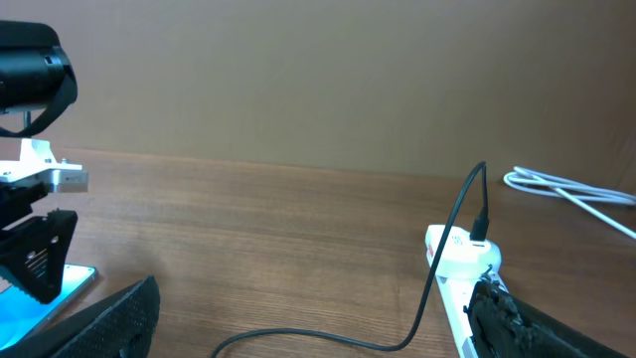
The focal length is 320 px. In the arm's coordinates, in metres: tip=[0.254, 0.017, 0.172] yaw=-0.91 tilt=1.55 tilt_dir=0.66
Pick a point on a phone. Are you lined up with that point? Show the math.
Phone: pixel (27, 314)
Spot straight below the gripper: below the picture
Gap right in the picture ~ -0.254 m
Gap up in the picture ~ 0.138 m
Picture right, in the arm's axes = (cos(yaw), sin(yaw)) = (cos(-0.91), sin(-0.91)) = (0.614, -0.790)
Picture up, in the arm's axes = (-sin(yaw), cos(yaw)) = (0.790, 0.614)
Move = gap right * picture right + gap up * picture up = -0.254 * (0.614, -0.790) + 0.138 * (0.790, 0.614) = (-0.047, 0.285) m
Target = tip + move = (0.254, 0.017) + (-0.047, 0.285) = (0.207, 0.302) m
Distance to move = sqrt((-0.047)**2 + 0.285**2) = 0.289 m
Lined up (within 0.02 m)? 0.289 >= 0.02, so no
